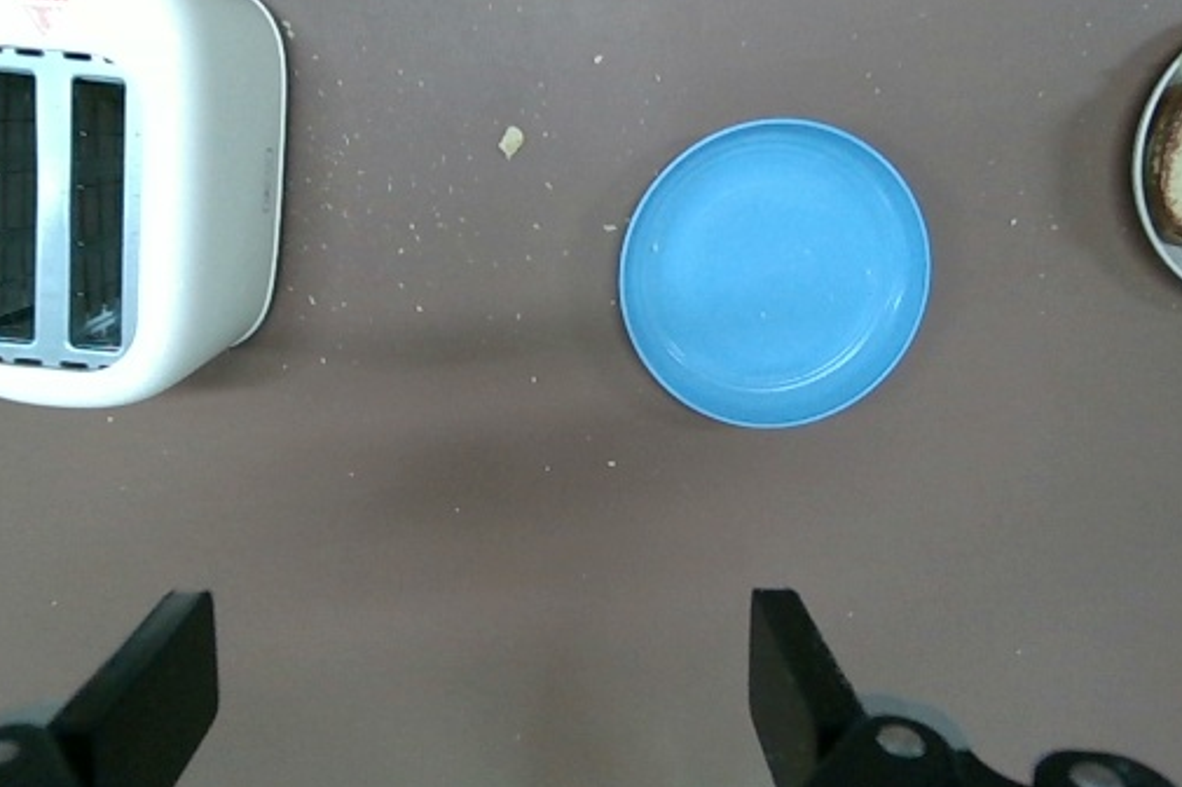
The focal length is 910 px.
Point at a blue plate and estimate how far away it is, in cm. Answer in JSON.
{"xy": [778, 249], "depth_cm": 58.6}
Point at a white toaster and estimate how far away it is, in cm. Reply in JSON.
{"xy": [92, 195], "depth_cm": 44.9}
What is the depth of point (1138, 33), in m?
0.572
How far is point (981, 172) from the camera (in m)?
0.585
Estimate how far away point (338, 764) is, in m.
0.650
